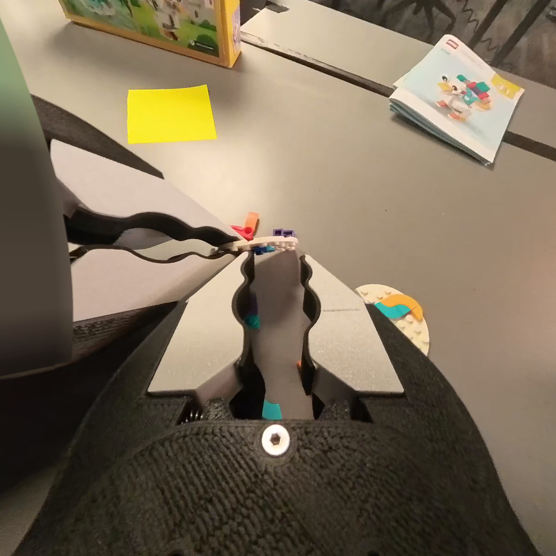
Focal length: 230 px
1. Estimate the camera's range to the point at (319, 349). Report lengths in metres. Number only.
0.075
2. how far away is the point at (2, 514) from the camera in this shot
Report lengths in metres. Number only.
0.106
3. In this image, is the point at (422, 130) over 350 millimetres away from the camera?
No
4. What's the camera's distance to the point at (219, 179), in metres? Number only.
0.201
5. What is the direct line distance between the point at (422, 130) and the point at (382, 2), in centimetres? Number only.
294.7
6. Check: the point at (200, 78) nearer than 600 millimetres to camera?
Yes
